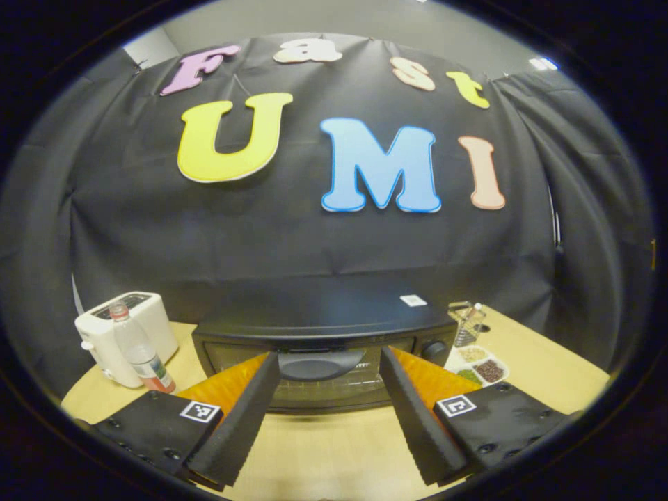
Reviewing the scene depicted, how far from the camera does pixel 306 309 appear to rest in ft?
1.005

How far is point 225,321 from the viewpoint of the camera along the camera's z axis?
25.4 cm

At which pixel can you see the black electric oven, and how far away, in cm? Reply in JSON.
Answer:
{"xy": [321, 323], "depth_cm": 26.6}

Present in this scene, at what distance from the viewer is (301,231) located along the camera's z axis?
22.48 inches

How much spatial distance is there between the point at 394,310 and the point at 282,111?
64.9 cm

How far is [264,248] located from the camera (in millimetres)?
564

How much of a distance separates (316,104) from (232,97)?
0.290 metres

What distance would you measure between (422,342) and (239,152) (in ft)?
2.101

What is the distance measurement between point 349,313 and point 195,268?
1.589ft

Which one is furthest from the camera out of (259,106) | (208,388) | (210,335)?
(259,106)

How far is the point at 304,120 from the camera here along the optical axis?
537 mm

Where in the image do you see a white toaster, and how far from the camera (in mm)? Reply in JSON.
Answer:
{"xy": [156, 328], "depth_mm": 345}

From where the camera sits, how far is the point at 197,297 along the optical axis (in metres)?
0.553

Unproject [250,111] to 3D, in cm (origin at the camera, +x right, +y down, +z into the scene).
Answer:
(-24.4, -48.3, 51.8)

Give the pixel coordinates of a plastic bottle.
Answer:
(142,351)

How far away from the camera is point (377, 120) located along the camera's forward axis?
1.855 ft

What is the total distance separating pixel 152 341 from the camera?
316 mm

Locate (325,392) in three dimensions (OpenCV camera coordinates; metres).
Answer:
(-0.008, 0.227, 0.256)

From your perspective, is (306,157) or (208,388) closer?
(208,388)

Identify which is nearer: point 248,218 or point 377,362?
point 377,362
